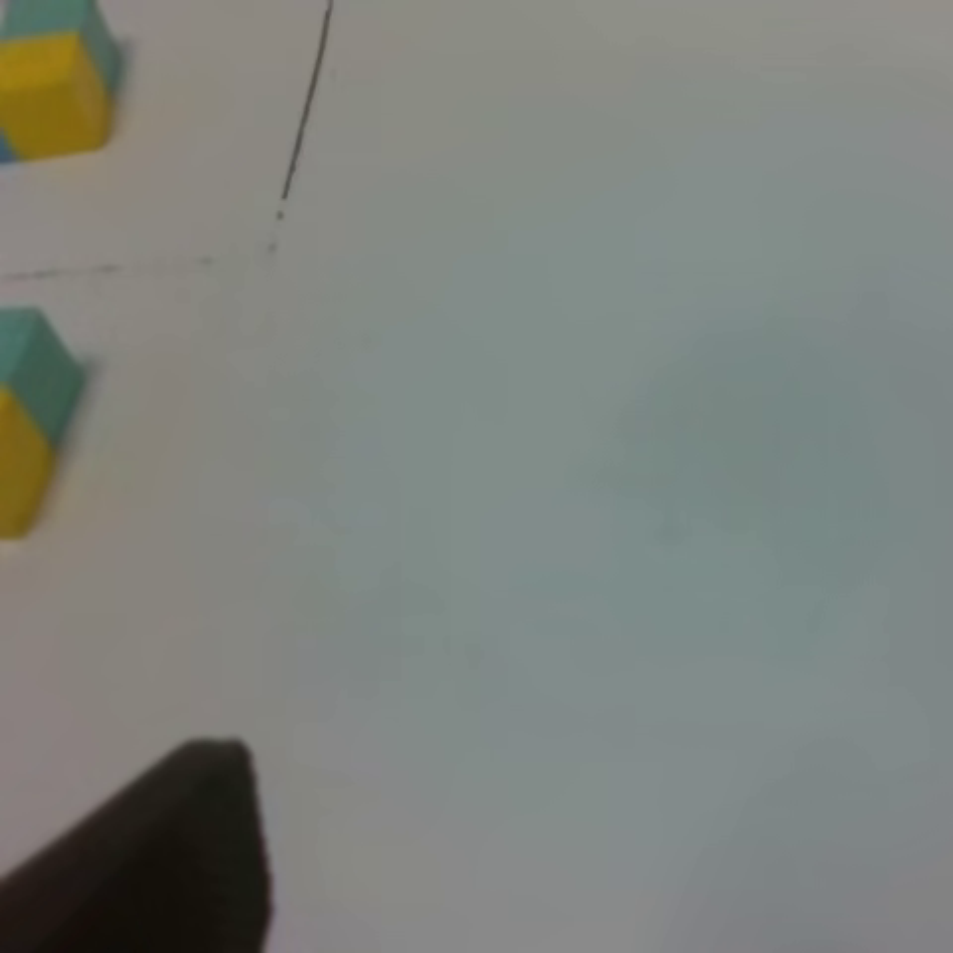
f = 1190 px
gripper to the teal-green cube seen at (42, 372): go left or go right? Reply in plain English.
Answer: The teal-green cube seen at (42, 372)? left.
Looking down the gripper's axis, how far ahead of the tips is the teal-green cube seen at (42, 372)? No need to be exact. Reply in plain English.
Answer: Roughly 13 inches.
